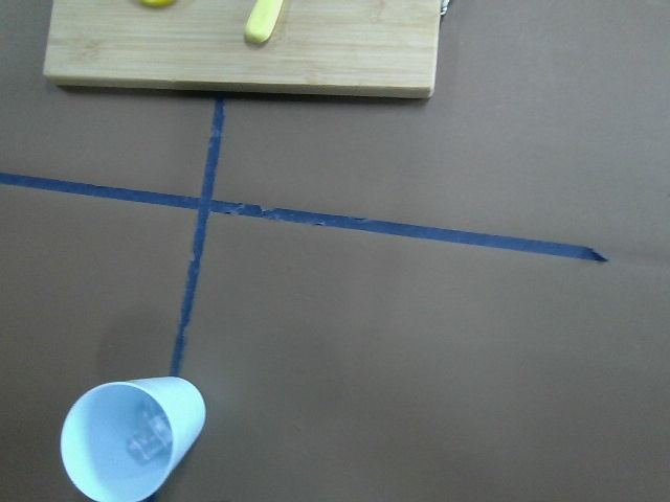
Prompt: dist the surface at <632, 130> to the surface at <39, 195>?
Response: 49.2 cm

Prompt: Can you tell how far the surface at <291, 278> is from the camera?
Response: 39.1 cm

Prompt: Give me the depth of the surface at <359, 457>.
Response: 37.3 cm

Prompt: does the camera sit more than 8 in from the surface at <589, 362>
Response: yes

